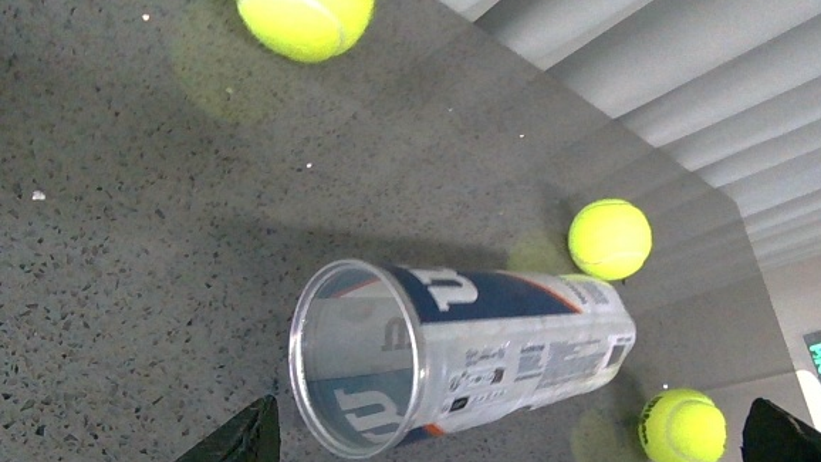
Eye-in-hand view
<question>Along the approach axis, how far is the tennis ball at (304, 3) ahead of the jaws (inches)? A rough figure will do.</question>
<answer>8 in ahead.</answer>
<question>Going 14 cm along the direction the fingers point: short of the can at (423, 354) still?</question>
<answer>no</answer>
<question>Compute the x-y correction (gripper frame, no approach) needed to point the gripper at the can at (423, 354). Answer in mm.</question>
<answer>It's 19 mm left and 45 mm down.</answer>
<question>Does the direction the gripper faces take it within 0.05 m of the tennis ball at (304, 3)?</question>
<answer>no</answer>
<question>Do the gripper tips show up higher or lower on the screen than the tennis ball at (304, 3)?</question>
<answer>In the photo, the gripper tips appear lower than the tennis ball at (304, 3).</answer>
